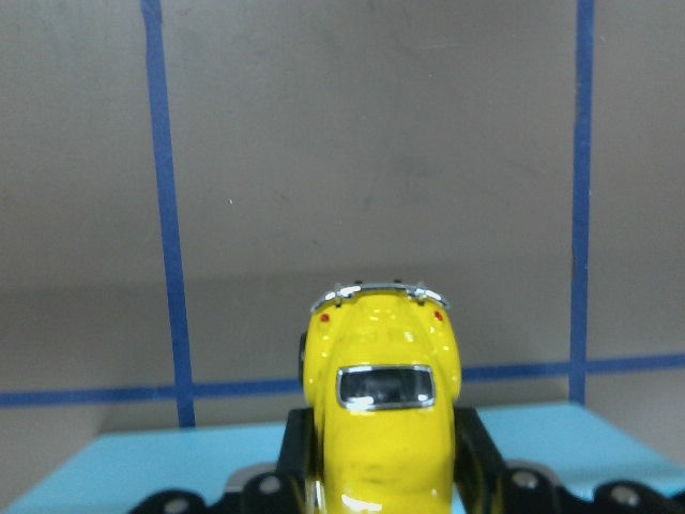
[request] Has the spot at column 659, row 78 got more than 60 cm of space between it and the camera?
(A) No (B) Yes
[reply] A
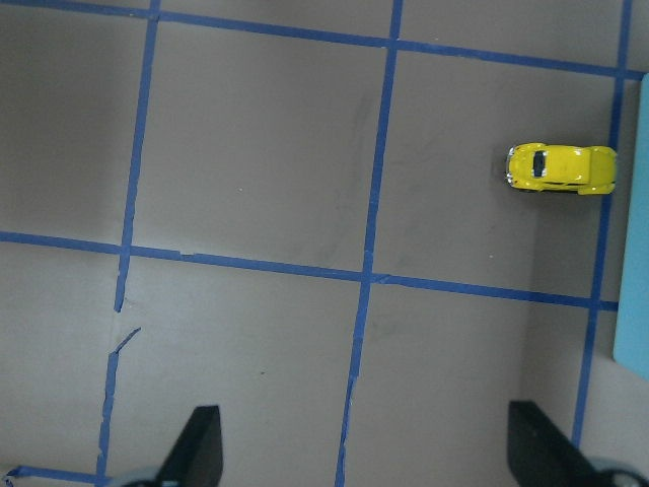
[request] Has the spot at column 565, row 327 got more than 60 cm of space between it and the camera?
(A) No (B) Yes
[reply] A
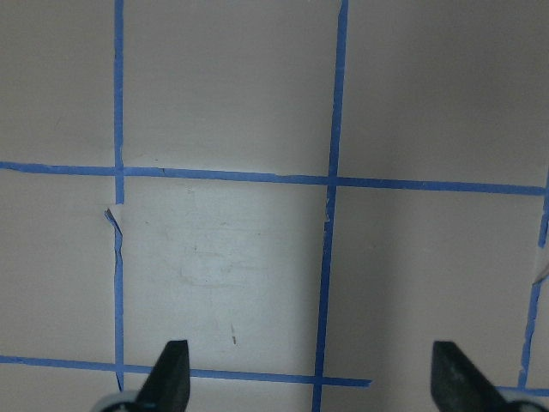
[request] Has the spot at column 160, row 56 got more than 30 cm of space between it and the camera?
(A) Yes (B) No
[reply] A
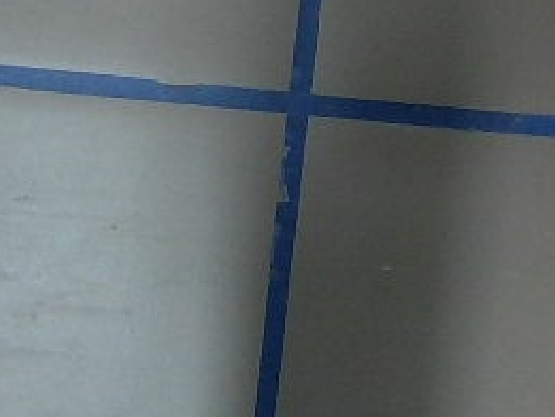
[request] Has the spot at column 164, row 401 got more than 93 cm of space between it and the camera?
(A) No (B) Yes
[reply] A
